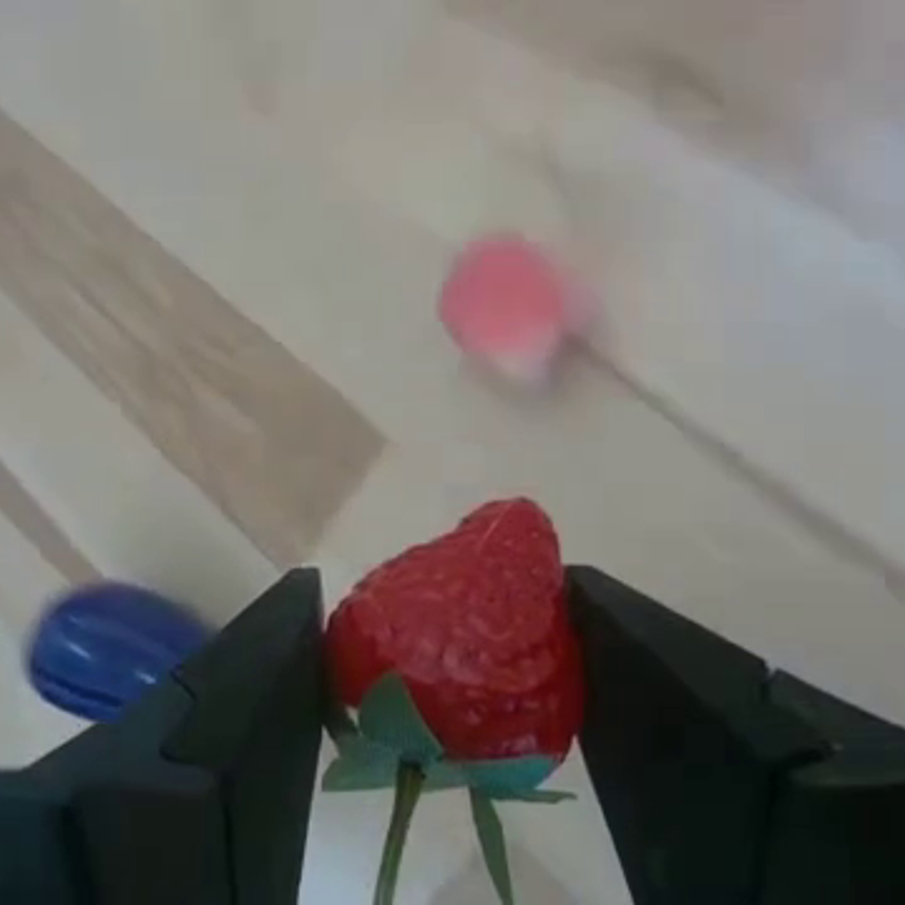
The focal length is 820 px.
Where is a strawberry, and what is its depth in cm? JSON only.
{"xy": [458, 632], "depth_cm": 9.0}
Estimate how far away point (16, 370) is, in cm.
25.6
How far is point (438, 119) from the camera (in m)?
0.19
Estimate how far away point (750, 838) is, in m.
0.06
